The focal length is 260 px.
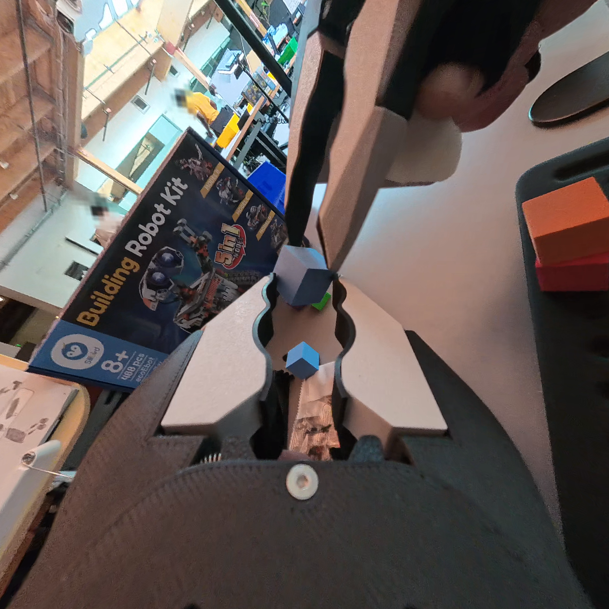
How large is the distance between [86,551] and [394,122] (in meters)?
0.130

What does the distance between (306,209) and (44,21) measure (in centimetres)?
622.9

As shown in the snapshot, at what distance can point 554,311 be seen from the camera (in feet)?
0.475

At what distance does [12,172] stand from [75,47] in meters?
2.760

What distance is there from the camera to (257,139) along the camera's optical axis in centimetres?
279.9

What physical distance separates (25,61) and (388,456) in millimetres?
5821

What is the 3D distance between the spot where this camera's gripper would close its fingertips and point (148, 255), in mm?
244

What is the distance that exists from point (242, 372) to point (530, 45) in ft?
0.608

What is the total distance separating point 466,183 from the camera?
0.847 ft

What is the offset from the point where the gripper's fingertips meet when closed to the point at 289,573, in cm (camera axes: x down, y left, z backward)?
(5.6, 0.2, 11.3)

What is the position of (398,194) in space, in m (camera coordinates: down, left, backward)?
(-0.141, -0.121, -0.328)

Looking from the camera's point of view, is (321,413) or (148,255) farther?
(148,255)

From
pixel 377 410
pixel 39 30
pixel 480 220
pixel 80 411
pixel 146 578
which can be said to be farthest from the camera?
pixel 39 30

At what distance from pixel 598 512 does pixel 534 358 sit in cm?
7.6

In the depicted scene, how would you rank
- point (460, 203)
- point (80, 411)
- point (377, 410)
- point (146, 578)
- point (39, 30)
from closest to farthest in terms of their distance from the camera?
point (146, 578), point (377, 410), point (460, 203), point (80, 411), point (39, 30)

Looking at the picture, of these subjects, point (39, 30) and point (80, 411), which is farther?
point (39, 30)

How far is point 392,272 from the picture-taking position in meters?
0.272

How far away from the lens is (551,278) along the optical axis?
0.452ft

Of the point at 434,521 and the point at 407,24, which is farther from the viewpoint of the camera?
the point at 407,24

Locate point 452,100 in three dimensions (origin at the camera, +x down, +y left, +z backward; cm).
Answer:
(-7.5, -5.5, -9.4)

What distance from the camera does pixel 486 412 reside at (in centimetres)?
6.5

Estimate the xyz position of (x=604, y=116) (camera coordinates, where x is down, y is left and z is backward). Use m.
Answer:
(-0.143, -0.228, -0.194)

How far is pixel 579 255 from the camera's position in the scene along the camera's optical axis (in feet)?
0.404

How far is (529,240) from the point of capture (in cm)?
17.6

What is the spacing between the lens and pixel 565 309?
14.1cm

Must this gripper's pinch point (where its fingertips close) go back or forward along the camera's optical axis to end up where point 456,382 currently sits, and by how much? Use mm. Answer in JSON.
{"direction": "back", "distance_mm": 78}

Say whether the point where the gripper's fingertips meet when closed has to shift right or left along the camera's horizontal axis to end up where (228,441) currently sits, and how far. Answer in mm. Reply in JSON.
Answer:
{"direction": "left", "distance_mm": 18}
